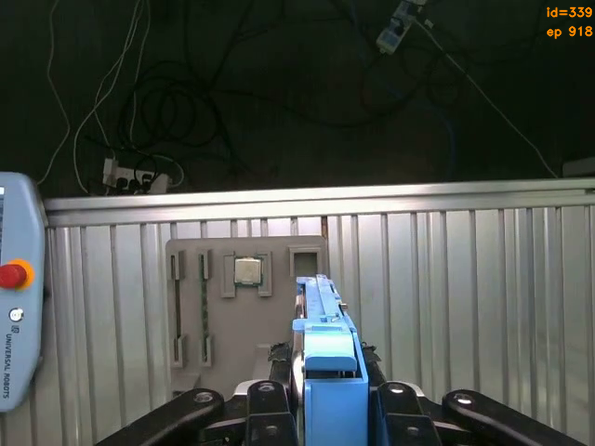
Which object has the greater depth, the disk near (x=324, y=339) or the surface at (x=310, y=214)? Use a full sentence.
Between the disk near (x=324, y=339) and the surface at (x=310, y=214), the greater distance from the camera belongs to the surface at (x=310, y=214).
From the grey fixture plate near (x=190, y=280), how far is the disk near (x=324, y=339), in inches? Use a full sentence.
The disk near (x=324, y=339) lies at a distance from the grey fixture plate near (x=190, y=280) of about 14.8 in.
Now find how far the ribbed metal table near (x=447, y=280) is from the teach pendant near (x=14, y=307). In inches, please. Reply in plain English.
Straight-line distance, the teach pendant near (x=14, y=307) to the ribbed metal table near (x=447, y=280): 21.6 in.
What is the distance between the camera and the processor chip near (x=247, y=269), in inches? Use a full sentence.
The camera depth at the processor chip near (x=247, y=269) is 18.3 in.
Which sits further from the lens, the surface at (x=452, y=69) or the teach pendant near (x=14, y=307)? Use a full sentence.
Seen from the camera, of the teach pendant near (x=14, y=307) and the surface at (x=452, y=69) the further one is the surface at (x=452, y=69).
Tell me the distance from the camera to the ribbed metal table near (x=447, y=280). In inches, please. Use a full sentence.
Judging by eye, the ribbed metal table near (x=447, y=280) is 19.3 in from the camera.
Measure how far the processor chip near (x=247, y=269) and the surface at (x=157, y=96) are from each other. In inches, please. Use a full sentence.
Taking depth into account, the processor chip near (x=247, y=269) and the surface at (x=157, y=96) are 42.0 in apart.
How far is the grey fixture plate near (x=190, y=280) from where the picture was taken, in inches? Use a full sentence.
The distance from the camera to the grey fixture plate near (x=190, y=280) is 18.6 in.
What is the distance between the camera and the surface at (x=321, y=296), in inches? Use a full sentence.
The estimated depth of the surface at (x=321, y=296) from the camera is 7.6 in.
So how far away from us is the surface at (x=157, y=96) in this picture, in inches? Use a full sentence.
The camera depth at the surface at (x=157, y=96) is 50.9 in.
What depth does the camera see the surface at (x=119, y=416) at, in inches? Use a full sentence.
Relative to the camera, the surface at (x=119, y=416) sits at a depth of 19.2 in.
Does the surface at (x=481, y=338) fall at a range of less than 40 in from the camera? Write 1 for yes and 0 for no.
1
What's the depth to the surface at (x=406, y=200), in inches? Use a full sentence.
Relative to the camera, the surface at (x=406, y=200) sits at a depth of 19.2 in.
